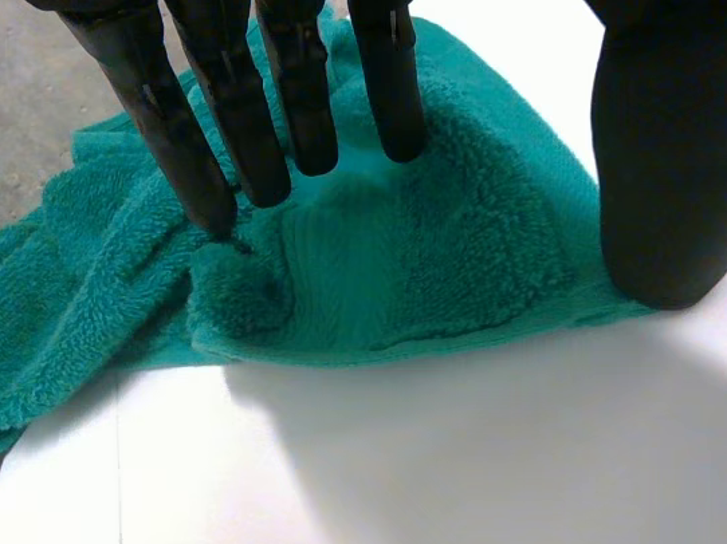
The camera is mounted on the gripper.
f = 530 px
**Distance to the point at (0, 322) exceeds distance to the point at (0, 512) by how much?**
1.6 in.

**How long would a straight line from the point at (0, 322) to the point at (0, 343) be?**
0.4 in.

**I'm checking: the point at (7, 32) further than 40 in from the camera? Write 1 for yes and 0 for no.**
0

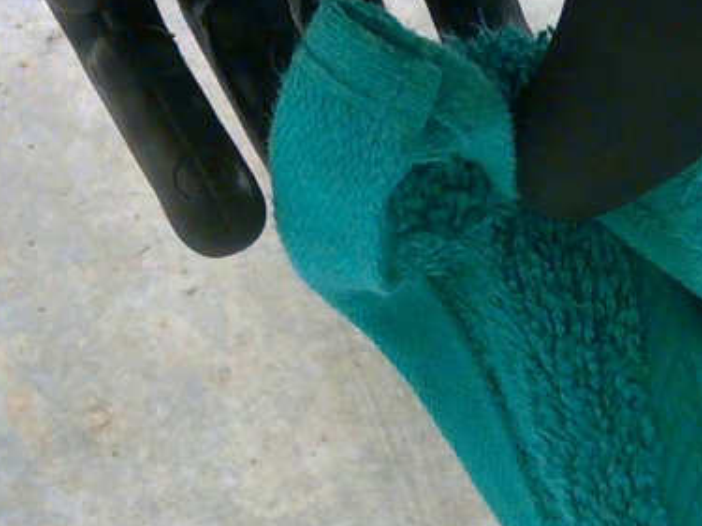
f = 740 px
**How long would a straight line from the point at (392, 463) to the point at (221, 422) be?**
6.7 in.

**I'm checking: the point at (394, 463) further than 10 in from the camera? Write 1 for yes and 0 for no.**
1

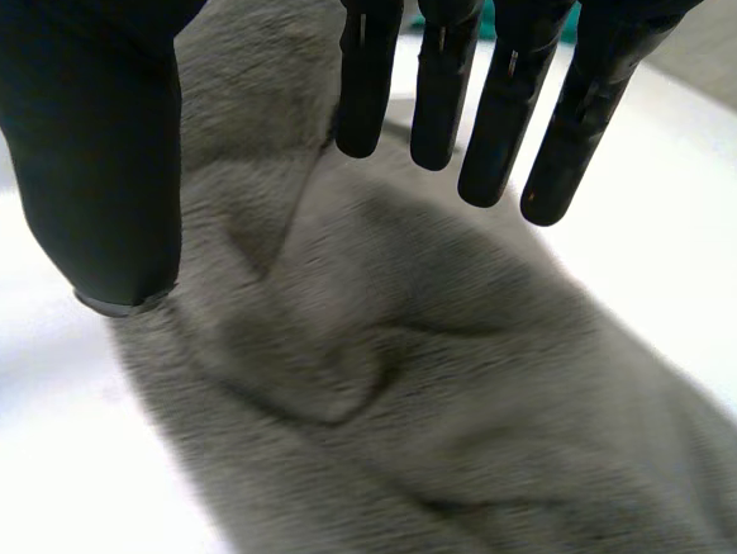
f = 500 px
**How long would a straight line from the point at (552, 268) to the point at (661, 465) be?**
4.9 in.

**I'm checking: the point at (552, 268) further than 5 in from the camera? Write 1 for yes and 0 for no.**
1

